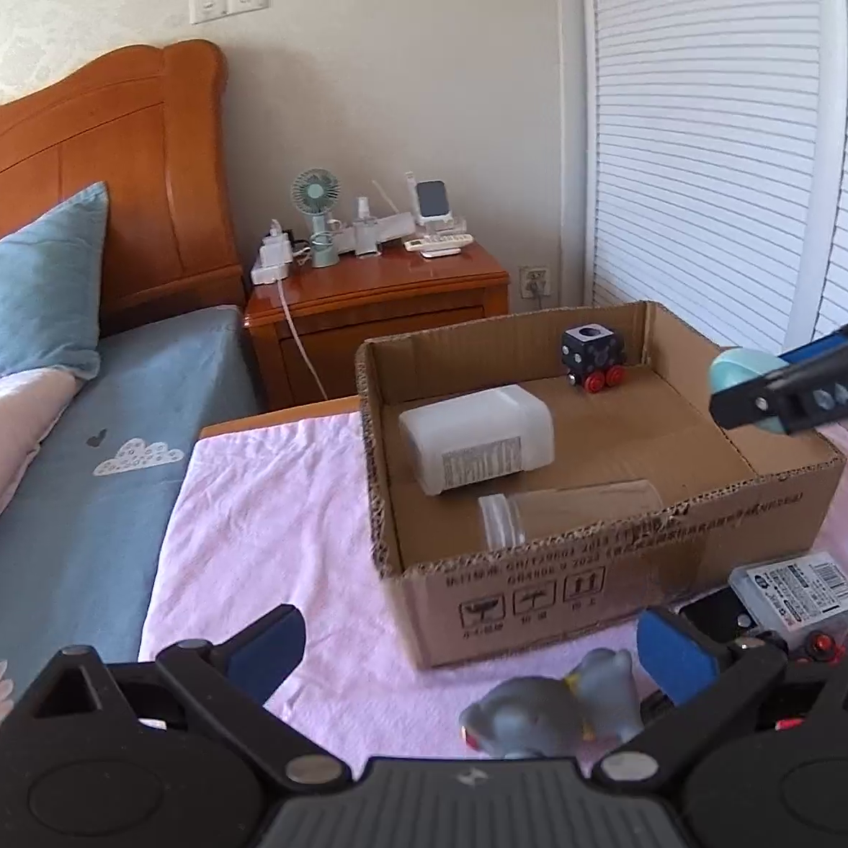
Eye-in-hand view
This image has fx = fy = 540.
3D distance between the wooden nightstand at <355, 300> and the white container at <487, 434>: 65 cm
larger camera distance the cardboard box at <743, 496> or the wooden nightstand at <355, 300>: the wooden nightstand
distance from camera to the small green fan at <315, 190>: 92 cm
